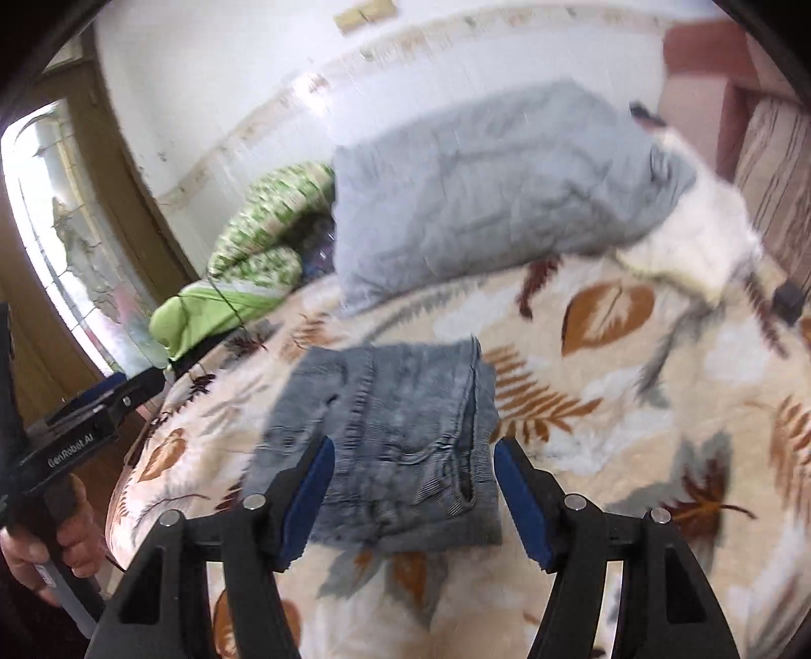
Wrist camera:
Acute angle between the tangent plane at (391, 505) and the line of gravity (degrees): 41
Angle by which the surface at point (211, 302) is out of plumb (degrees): 24
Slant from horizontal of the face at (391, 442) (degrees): 3
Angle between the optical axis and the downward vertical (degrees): 59
